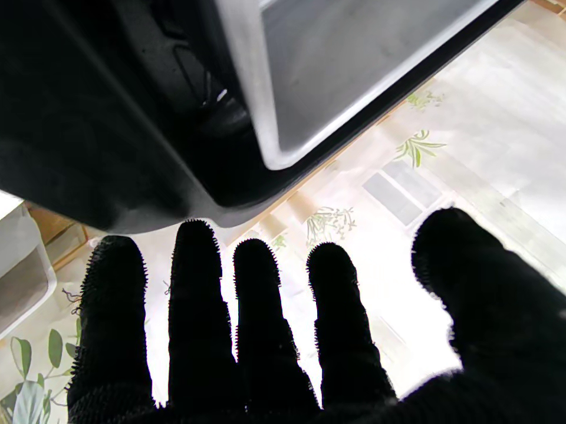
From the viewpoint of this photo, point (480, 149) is 21.1in away.
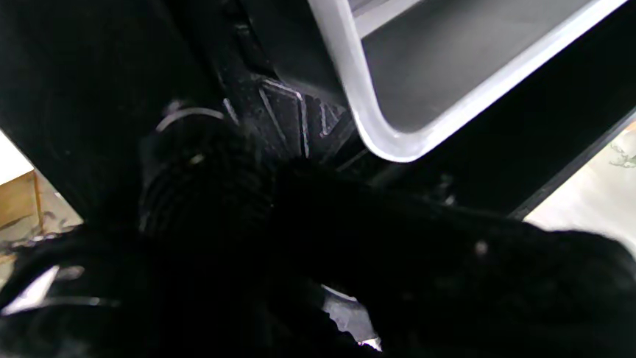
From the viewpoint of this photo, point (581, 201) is 29.5in away.
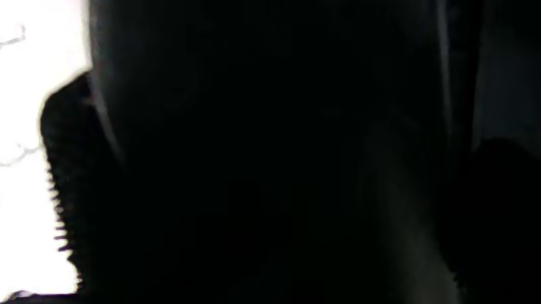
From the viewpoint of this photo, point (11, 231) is 8.4in away.
